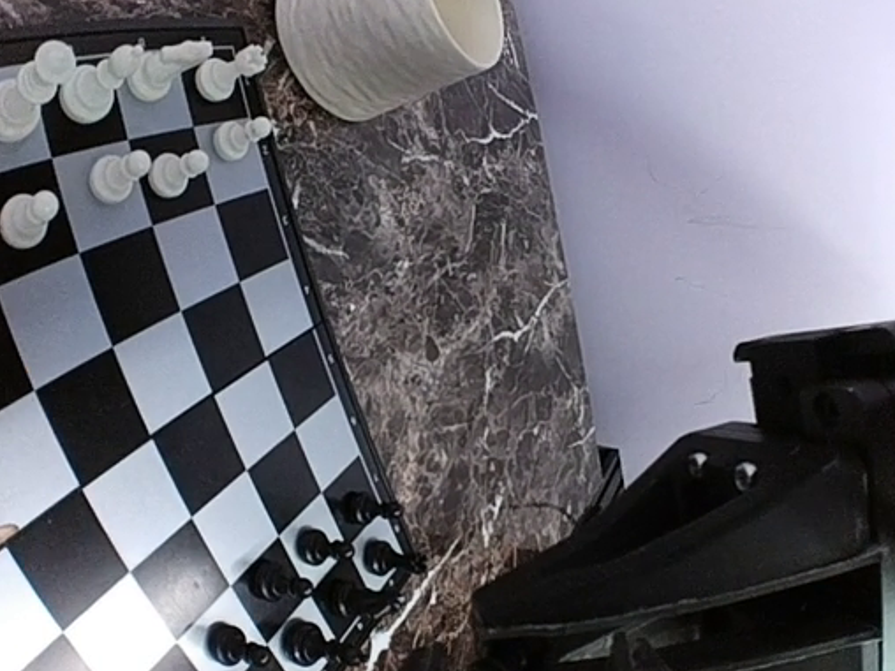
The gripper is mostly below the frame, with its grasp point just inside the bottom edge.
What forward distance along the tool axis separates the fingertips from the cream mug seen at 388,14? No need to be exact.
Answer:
21 centimetres
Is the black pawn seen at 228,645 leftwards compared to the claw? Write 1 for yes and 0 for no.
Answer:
1
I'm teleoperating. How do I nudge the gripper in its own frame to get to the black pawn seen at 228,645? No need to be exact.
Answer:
11 centimetres left; 8 centimetres down; 6 centimetres forward
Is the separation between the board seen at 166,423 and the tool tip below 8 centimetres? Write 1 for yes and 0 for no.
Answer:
0
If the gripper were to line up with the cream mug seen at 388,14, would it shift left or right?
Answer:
Left
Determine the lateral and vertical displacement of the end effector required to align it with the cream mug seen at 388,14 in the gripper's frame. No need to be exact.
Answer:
6 centimetres left; 13 centimetres up
